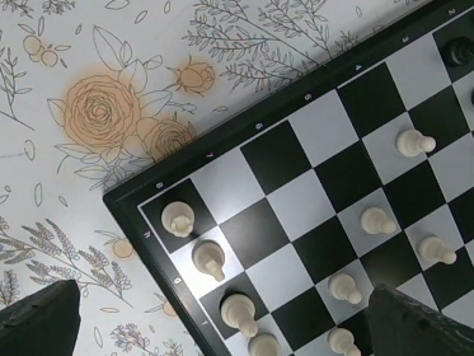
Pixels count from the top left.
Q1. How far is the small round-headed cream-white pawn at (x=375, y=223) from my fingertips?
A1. About 17.0 cm

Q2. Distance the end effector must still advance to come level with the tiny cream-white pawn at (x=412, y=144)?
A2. About 13.7 cm

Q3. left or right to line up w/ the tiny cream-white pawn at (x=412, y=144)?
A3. Right

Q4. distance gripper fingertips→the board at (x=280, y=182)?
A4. About 14.2 cm

